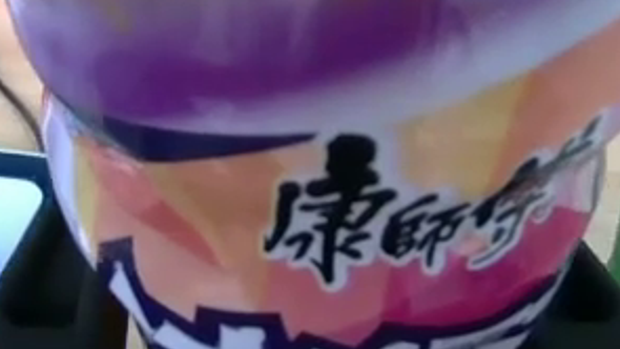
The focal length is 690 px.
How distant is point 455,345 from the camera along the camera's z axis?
0.246ft

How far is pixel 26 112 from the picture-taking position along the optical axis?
16.13 inches

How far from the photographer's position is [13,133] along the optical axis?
39.1cm

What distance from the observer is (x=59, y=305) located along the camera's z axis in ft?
0.266

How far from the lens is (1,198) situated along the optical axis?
0.243 m

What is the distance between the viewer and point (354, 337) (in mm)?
70
